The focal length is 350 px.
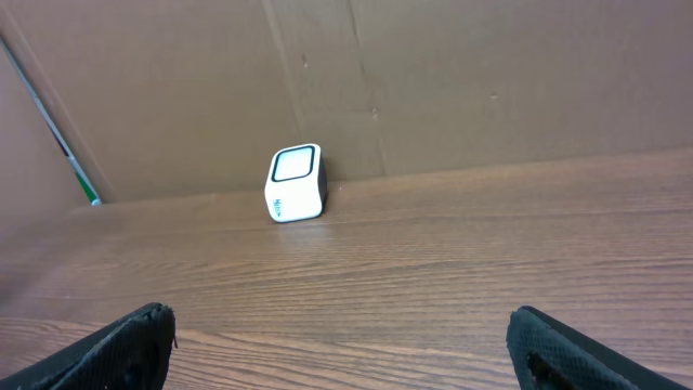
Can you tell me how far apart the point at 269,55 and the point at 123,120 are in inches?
16.83

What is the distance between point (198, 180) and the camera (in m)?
0.83

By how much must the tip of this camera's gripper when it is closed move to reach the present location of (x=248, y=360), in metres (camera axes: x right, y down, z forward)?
(-0.091, 0.125, 0.241)

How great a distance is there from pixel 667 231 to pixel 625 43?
26.5 centimetres

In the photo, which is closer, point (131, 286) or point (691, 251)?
point (691, 251)

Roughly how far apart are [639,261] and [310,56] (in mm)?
530

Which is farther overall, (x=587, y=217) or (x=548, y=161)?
(x=548, y=161)

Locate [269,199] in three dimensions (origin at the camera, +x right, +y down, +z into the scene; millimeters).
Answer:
(-120, 10, 569)

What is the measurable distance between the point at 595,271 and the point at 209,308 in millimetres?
420

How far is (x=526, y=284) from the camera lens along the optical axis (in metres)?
0.34

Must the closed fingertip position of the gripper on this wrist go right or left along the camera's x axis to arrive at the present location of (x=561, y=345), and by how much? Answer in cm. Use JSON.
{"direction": "right", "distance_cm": 4.6}

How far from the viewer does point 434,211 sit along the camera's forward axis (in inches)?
19.97

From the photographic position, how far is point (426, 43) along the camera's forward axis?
54.0 cm

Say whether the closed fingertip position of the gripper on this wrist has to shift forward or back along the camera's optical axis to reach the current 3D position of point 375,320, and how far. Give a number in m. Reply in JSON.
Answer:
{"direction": "forward", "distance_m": 0.252}

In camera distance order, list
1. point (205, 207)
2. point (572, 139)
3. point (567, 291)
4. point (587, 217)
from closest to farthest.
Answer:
point (567, 291)
point (587, 217)
point (572, 139)
point (205, 207)

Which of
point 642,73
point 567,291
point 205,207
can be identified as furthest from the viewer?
point 205,207

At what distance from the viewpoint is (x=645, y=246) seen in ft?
1.15

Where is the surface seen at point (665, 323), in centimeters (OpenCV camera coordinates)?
(25.3, 10.2, 27.4)

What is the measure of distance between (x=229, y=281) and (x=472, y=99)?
1.498 ft

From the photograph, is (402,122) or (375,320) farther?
(402,122)

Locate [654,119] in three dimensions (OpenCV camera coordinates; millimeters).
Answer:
(446, -106, 499)

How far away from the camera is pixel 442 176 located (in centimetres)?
60.8

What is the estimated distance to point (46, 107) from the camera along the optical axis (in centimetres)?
87.6

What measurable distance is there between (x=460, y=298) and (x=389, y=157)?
1.145 ft

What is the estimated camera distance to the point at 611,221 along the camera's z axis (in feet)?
1.30

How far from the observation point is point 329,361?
1.032ft

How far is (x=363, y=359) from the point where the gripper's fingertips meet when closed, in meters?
0.24
